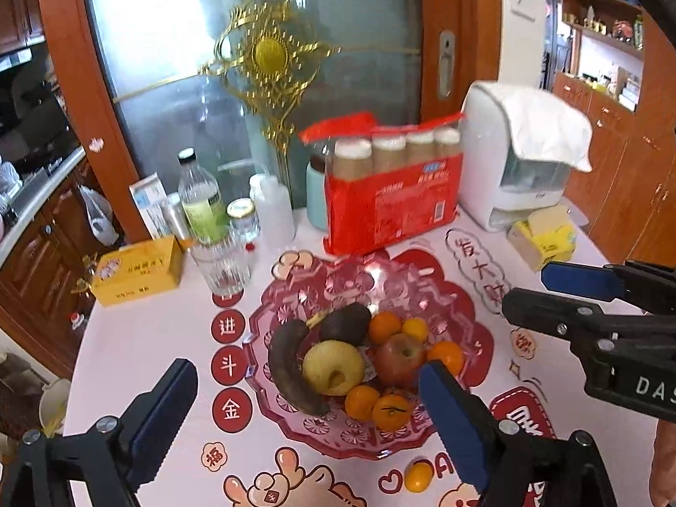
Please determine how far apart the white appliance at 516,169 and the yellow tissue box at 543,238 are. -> 140 millimetres
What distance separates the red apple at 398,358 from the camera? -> 320 millimetres
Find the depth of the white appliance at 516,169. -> 413 millimetres
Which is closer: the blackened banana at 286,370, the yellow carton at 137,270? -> the blackened banana
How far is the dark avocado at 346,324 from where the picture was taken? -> 370 millimetres
